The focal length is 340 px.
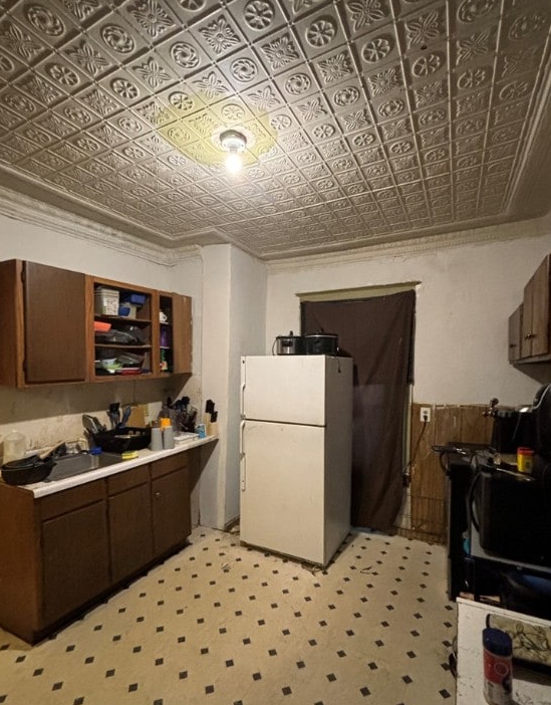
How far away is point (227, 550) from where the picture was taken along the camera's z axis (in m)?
2.72

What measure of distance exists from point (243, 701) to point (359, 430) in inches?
82.2

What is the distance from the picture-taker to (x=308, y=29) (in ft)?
3.72

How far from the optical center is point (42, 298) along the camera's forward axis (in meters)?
2.05

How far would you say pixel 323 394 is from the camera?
2.44 metres

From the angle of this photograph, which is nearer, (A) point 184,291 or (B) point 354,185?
(B) point 354,185

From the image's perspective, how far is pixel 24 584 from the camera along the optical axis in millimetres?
1775

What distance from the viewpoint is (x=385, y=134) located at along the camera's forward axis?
1664mm

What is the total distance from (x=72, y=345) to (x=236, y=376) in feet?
4.58

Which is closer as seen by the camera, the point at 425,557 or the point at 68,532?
the point at 68,532

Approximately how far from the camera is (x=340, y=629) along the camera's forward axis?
1908mm

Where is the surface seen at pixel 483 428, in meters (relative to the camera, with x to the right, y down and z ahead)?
(1.69, 0.62, 2.76)

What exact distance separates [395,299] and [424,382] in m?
0.77

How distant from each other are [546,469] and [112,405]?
9.13ft

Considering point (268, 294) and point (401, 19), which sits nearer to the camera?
point (401, 19)

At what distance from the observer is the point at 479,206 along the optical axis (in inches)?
95.9

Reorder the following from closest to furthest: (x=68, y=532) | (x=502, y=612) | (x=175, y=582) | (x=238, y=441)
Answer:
(x=502, y=612) → (x=68, y=532) → (x=175, y=582) → (x=238, y=441)

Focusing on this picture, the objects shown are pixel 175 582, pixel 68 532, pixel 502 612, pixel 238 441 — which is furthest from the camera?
pixel 238 441

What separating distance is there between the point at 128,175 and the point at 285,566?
2.88 metres

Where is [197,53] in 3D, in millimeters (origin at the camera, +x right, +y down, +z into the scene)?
(-276, -1048, 1217)

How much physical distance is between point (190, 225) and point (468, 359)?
2.55m

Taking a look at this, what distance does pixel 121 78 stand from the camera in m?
1.33

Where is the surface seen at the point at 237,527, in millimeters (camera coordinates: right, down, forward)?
(-358, 1642, 3110)
